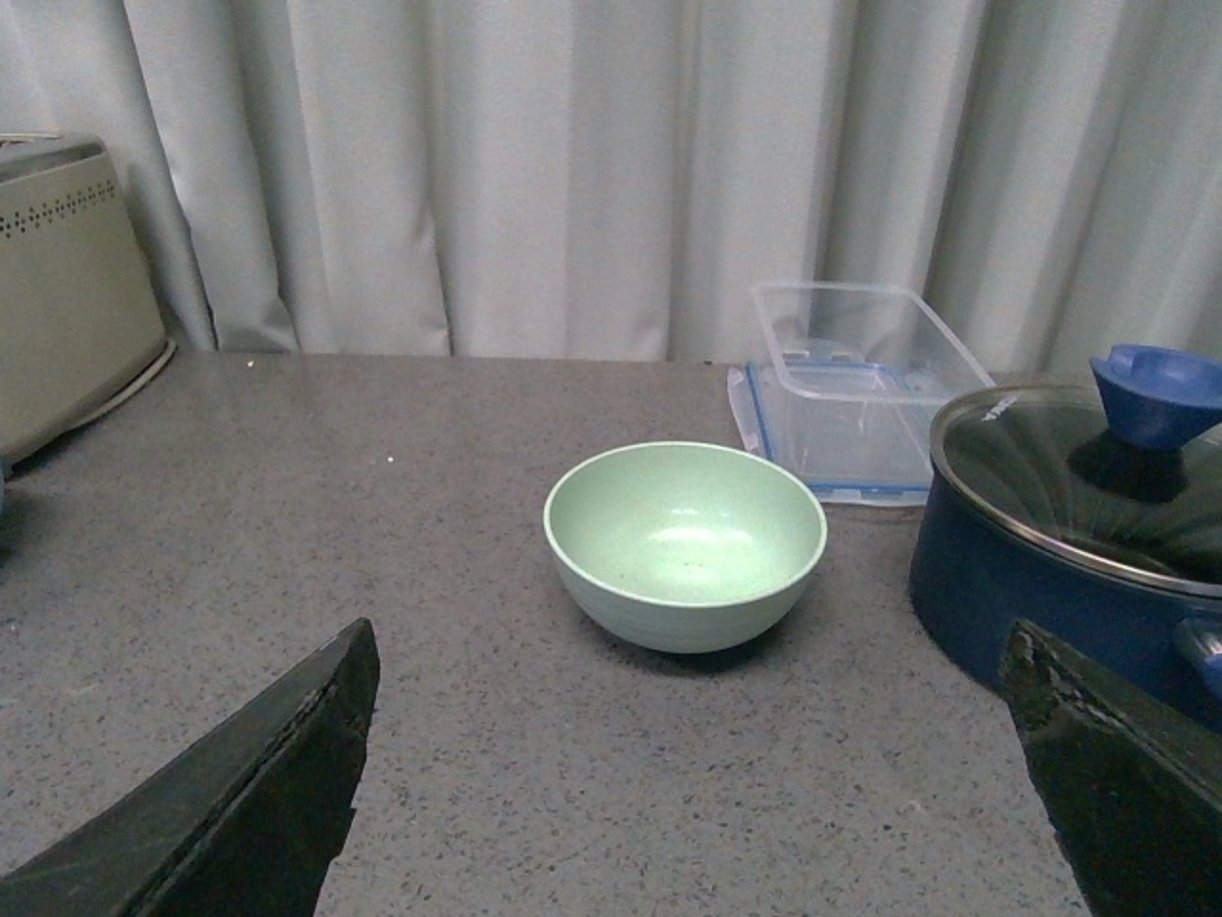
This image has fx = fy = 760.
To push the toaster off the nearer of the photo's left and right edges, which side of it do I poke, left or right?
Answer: right
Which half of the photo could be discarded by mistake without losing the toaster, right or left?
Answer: right
